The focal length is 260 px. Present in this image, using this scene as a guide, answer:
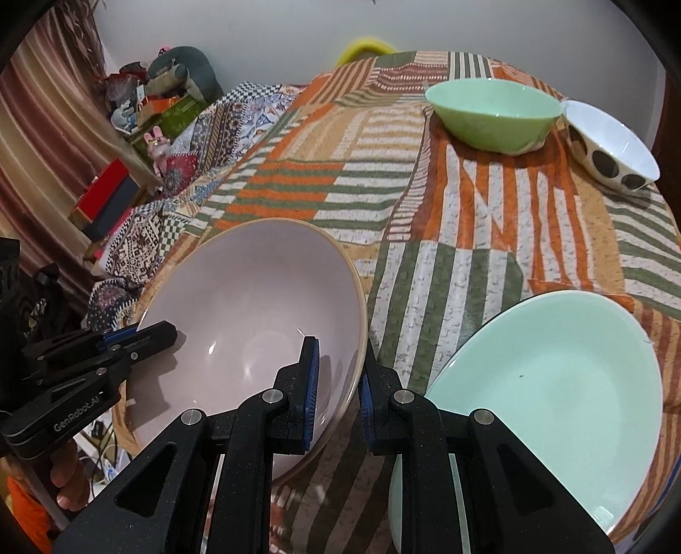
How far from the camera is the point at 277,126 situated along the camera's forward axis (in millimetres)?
511

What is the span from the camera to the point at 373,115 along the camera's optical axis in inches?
11.48

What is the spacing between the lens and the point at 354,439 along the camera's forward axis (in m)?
0.129

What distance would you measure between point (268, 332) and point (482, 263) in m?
0.145

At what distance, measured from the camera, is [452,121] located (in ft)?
0.592

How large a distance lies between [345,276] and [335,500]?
0.128 m

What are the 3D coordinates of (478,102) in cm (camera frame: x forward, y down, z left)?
(21.0, -20.3, -16.3)

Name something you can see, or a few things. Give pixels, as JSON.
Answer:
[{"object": "green bowl", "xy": [494, 112]}, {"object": "mint green plate", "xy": [549, 392]}]

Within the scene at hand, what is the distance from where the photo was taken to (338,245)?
5.30 inches

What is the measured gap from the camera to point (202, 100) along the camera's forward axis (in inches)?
43.79

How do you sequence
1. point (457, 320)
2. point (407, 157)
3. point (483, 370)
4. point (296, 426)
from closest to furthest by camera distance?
1. point (296, 426)
2. point (483, 370)
3. point (457, 320)
4. point (407, 157)

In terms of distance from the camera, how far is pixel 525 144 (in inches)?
6.05

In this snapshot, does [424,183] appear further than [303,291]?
Yes

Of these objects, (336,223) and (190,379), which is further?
(336,223)

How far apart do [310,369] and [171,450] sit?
0.059 metres

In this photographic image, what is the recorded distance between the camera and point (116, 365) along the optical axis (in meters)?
0.103

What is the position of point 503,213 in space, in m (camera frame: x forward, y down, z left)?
(0.153, -0.049, -0.120)

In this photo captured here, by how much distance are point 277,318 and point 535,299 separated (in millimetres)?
158
